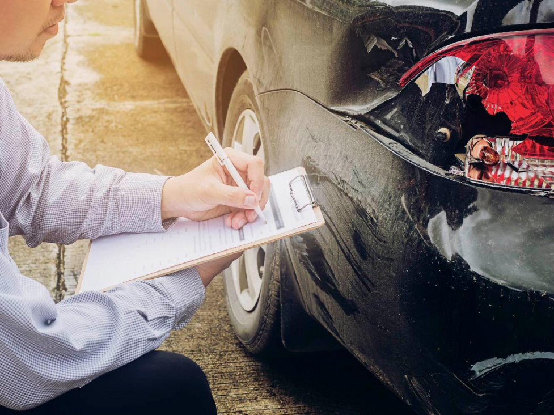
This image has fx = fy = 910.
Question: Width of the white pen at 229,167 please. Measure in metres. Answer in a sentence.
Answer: From the image, the width of the white pen at 229,167 is estimated at 0.009 m.

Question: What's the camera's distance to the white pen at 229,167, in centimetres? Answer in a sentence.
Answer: The white pen at 229,167 is at a depth of 106.0 cm.

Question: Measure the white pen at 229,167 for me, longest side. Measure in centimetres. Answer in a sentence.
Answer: Tip to tip, the white pen at 229,167 measures about 12.4 cm.

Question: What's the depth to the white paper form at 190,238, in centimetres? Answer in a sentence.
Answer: The white paper form at 190,238 has a depth from the camera of 108.0 cm.

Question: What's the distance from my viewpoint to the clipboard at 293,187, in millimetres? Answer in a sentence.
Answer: The depth of the clipboard at 293,187 is 1094 mm.

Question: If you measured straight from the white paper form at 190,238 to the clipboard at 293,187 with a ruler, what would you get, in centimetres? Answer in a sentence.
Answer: The distance from the white paper form at 190,238 to the clipboard at 293,187 is 13.8 cm.

